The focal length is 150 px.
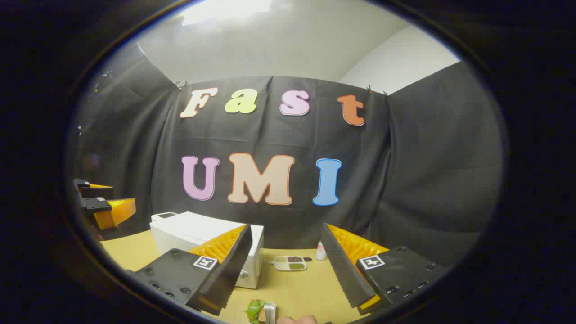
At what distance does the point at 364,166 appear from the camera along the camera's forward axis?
2.764ft

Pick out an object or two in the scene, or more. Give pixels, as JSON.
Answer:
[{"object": "wall", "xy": [427, 180]}]

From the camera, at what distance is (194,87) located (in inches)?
34.70

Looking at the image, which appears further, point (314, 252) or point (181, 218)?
point (314, 252)

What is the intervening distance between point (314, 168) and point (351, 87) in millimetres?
804

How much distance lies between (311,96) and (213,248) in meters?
1.06

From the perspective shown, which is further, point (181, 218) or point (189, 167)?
point (189, 167)

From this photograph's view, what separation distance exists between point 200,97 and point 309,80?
87.3cm

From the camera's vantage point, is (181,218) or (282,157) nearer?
(181,218)

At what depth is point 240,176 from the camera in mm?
799

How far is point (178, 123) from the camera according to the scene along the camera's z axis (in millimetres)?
818

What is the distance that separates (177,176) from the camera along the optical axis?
0.76 meters

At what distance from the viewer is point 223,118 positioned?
840mm

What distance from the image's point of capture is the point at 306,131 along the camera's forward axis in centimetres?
87.2

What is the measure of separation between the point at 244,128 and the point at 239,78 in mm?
543

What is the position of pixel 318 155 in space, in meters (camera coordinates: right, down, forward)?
(0.181, -0.070, 0.857)

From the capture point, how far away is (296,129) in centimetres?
87.2

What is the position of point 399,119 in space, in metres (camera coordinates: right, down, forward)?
(0.794, -0.366, 0.757)
